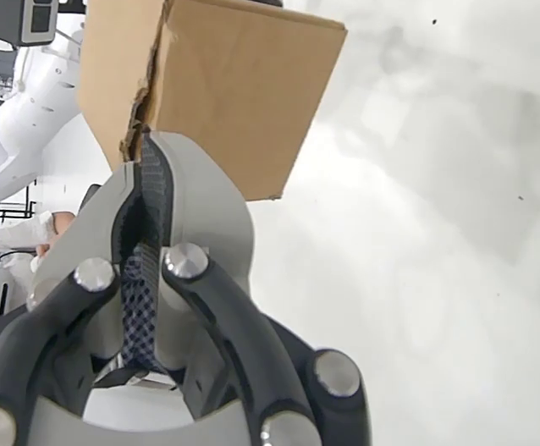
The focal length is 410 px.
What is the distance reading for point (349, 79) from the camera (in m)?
0.351

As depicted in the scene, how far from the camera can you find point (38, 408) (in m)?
0.059

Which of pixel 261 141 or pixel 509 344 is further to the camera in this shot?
pixel 509 344

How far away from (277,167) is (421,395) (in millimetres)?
222

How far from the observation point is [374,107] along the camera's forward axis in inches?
13.13

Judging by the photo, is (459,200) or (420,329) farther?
(420,329)

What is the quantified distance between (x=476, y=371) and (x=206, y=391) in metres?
0.250

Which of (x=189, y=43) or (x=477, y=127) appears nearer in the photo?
(x=189, y=43)

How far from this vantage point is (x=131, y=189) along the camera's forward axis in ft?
0.356

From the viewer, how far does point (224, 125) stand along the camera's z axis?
15.1 centimetres

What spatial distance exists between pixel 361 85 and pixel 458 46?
8.0 centimetres

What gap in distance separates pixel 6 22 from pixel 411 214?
0.981 feet

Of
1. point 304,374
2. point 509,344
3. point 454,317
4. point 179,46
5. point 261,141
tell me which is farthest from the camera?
point 454,317

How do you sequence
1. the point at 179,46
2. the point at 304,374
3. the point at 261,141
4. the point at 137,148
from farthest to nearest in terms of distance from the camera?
1. the point at 261,141
2. the point at 137,148
3. the point at 179,46
4. the point at 304,374

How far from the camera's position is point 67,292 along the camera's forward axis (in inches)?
3.01

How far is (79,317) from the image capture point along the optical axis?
75 millimetres

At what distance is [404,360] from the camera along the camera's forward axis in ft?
1.091

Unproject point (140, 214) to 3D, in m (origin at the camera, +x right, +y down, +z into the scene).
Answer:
(-0.038, -0.002, 0.113)

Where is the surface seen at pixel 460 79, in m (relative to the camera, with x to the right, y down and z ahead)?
(0.119, -0.092, 0.278)

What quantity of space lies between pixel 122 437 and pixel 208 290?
2.8cm

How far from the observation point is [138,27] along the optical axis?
0.127 metres

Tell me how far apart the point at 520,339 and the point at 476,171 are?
0.318 feet

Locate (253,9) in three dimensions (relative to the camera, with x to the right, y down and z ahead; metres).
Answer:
(-0.005, -0.072, 0.130)
